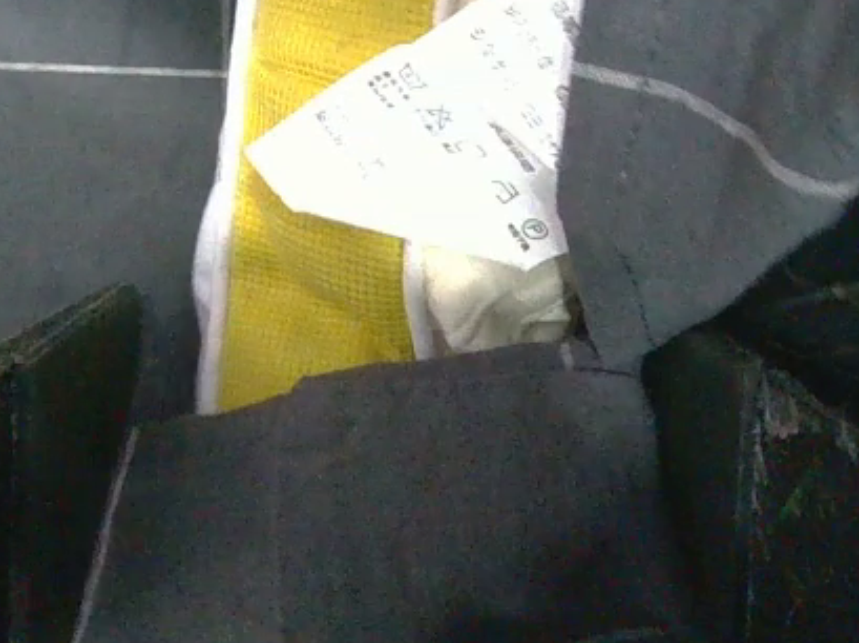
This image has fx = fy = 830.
distance from camera to the white care label (centimeters): 11
